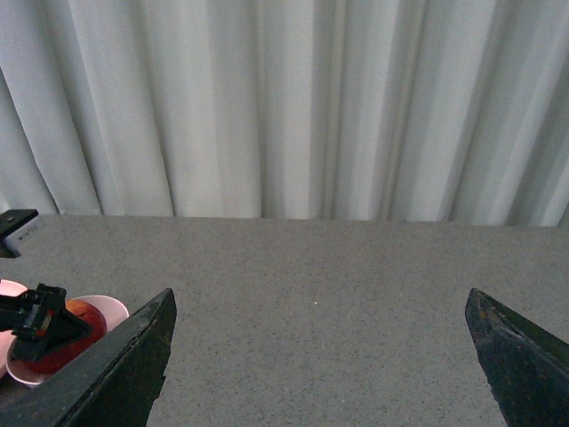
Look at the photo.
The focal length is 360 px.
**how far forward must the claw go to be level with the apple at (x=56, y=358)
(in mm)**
161 millimetres.

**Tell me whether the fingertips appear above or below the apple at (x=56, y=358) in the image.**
Above.

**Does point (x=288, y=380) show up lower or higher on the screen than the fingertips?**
Lower.

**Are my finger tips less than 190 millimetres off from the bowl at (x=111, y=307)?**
No.

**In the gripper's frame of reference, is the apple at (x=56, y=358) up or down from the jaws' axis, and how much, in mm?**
233 millimetres down.

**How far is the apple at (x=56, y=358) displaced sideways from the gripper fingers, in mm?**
241 millimetres left.

